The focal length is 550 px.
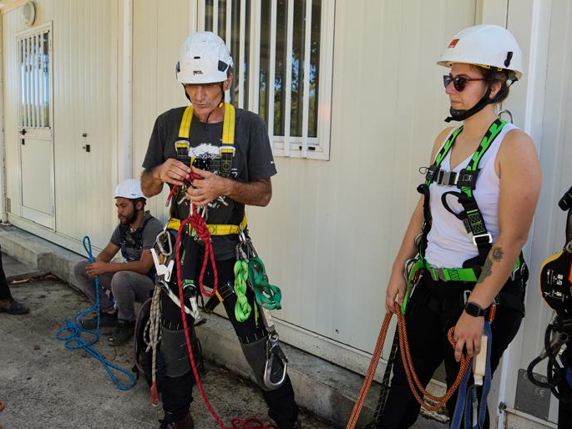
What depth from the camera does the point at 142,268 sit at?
4338 mm

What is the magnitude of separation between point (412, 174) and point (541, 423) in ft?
4.73

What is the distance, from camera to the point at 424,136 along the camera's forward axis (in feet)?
10.3

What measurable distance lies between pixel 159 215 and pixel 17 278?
2.28m

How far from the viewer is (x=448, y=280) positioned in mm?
2385

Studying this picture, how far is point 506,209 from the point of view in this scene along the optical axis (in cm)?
213

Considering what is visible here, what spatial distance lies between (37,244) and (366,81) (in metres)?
5.49

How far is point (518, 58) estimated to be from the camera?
7.41 ft

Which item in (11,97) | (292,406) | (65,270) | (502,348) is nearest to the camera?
(502,348)

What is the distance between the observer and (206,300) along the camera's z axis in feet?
9.65

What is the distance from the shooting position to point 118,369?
4.11 metres

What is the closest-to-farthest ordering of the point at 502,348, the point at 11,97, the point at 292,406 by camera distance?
the point at 502,348 < the point at 292,406 < the point at 11,97

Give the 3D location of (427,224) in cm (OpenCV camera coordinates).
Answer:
(63, 4, 252)

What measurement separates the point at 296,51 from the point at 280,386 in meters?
2.26

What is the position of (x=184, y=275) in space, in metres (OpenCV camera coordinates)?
(-0.53, 0.31, 2.86)

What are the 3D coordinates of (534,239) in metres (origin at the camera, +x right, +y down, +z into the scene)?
(1.21, 0.12, 2.76)

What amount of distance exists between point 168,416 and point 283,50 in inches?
101

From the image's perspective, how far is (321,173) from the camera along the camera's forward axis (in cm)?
378

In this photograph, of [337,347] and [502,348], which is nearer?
[502,348]

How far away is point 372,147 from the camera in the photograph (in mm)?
3438

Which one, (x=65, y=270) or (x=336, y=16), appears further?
(x=65, y=270)

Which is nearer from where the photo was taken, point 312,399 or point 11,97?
point 312,399

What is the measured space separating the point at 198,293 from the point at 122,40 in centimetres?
355
